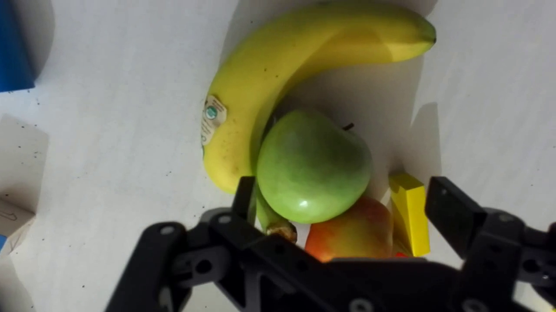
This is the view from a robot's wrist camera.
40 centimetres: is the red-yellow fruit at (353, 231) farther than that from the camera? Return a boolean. false
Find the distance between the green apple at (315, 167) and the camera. 18.2 centimetres
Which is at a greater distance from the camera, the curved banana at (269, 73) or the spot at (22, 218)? the spot at (22, 218)
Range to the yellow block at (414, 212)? 23.9 centimetres
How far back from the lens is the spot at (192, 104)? 21.8 centimetres
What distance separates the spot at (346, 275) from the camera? 8.5 centimetres
